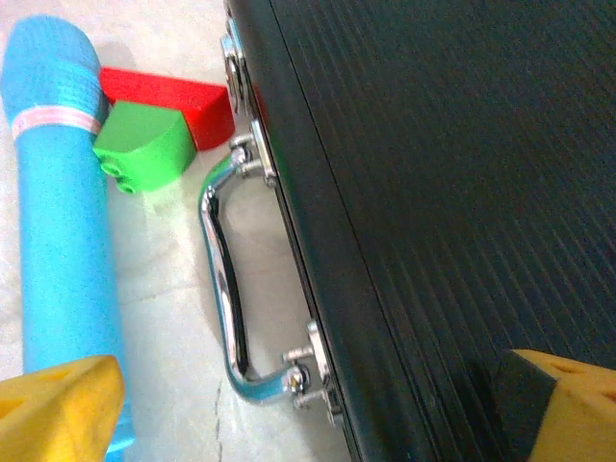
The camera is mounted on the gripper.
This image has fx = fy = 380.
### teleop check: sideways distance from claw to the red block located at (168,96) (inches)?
Approximately 2.6 in left.

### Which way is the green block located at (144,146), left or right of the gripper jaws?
Left, as far as I can tell.

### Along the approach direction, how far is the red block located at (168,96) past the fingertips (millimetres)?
119 mm ahead.

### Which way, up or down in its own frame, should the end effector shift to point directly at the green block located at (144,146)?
Move the gripper up.

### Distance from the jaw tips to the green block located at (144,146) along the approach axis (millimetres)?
Something like 98 mm.

